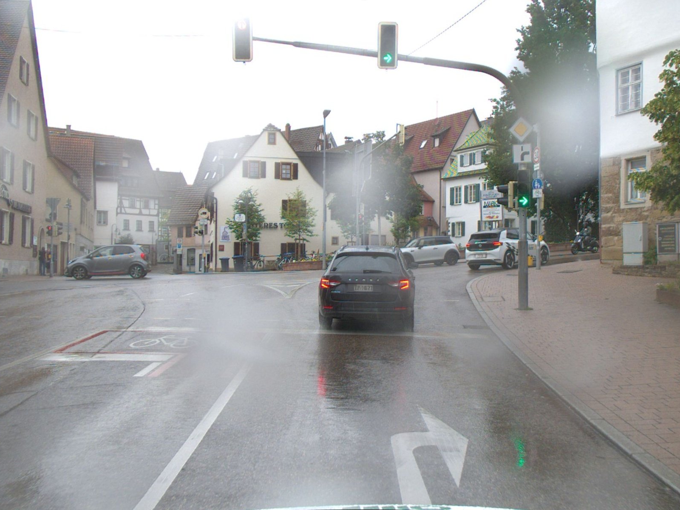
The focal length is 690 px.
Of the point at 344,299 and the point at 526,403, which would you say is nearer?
the point at 526,403

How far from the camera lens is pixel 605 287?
19119mm

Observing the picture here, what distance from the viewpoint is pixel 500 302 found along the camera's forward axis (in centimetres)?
1673

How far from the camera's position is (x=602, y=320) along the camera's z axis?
12975 millimetres

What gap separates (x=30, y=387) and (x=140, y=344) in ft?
10.4

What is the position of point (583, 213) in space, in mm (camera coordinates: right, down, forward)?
(16454, -2648, 45926)

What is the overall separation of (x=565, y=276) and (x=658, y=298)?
253 inches

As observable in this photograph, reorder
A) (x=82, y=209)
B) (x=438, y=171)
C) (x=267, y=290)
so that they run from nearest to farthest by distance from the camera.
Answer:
(x=267, y=290) < (x=82, y=209) < (x=438, y=171)

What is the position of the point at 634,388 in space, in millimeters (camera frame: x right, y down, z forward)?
(3268, 1416, 7527)

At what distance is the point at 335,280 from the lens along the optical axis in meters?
11.8

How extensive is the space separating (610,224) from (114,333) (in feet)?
61.4

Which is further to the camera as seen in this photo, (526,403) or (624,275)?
(624,275)

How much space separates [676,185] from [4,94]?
114 ft

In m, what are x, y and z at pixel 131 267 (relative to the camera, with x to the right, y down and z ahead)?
(-9.29, 0.52, 30.84)

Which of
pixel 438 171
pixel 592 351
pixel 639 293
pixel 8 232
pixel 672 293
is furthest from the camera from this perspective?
pixel 438 171

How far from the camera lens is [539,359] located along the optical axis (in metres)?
9.71

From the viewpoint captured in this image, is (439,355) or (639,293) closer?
(439,355)

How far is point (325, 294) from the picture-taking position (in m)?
11.7

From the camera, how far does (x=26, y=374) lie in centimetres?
840

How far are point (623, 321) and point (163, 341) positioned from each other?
8.25 meters

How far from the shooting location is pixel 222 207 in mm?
53835

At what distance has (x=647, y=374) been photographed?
8.22 metres

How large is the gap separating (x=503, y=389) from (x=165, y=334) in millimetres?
6268
